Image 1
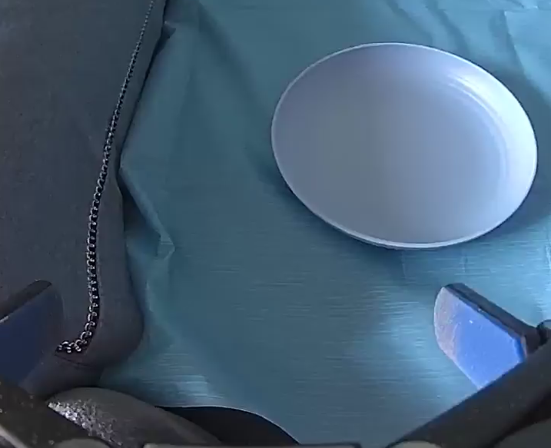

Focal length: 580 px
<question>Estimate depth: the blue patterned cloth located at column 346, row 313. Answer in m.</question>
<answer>~0.357 metres</answer>
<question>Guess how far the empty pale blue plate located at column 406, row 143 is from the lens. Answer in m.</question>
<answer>~0.424 metres</answer>
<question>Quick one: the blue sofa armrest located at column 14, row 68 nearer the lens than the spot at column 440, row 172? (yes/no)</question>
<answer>yes</answer>
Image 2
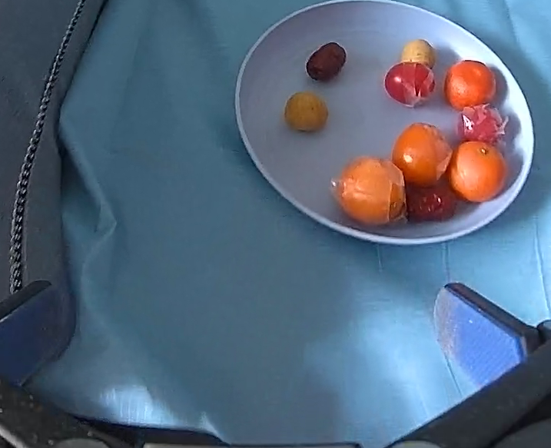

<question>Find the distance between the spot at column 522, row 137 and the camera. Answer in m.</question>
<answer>~0.350 metres</answer>
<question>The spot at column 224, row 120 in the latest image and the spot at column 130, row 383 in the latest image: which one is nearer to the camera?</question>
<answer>the spot at column 130, row 383 in the latest image</answer>
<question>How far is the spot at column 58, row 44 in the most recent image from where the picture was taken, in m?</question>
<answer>~0.341 metres</answer>
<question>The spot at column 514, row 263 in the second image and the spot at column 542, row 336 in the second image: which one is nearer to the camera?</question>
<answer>the spot at column 542, row 336 in the second image</answer>
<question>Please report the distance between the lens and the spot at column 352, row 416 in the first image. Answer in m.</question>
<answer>~0.322 metres</answer>
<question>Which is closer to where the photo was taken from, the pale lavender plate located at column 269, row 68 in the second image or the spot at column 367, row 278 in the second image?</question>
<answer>the spot at column 367, row 278 in the second image</answer>
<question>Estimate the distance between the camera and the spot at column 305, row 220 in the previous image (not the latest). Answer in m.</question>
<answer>~0.392 metres</answer>
